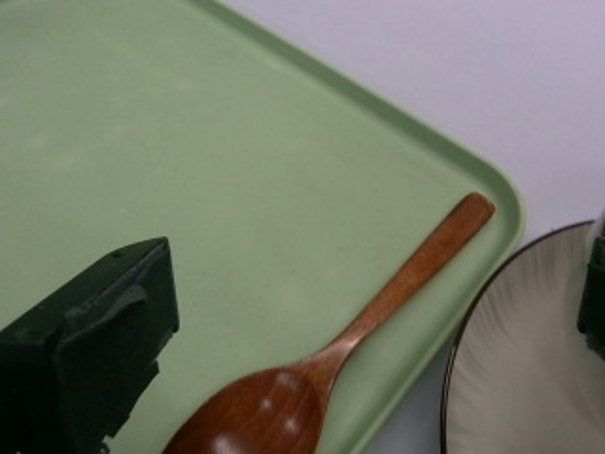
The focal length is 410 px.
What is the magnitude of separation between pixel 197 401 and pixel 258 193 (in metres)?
0.099

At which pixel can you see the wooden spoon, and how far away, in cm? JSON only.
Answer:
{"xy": [339, 352], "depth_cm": 16.4}

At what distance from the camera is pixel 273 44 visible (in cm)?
26.8

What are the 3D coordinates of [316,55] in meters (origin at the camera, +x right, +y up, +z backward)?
(0.010, 0.113, -0.272)

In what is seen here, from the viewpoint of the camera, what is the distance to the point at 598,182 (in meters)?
0.205

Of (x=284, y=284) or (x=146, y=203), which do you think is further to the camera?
(x=146, y=203)

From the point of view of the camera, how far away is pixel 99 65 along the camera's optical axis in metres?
0.273

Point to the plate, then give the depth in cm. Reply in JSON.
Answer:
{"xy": [530, 379], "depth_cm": 14.7}

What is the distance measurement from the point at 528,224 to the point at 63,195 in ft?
0.768

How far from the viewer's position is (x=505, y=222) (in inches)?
7.43

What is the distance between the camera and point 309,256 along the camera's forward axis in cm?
19.0

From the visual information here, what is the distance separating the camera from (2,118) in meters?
0.252

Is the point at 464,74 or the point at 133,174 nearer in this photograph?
the point at 133,174

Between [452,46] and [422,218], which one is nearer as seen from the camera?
[422,218]

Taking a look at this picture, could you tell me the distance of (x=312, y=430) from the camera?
0.475 ft

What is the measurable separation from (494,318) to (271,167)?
132 mm

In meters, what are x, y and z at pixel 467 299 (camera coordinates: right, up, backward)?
(0.068, -0.030, -0.162)

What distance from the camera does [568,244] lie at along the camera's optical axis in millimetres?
157

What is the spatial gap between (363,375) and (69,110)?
0.734 feet
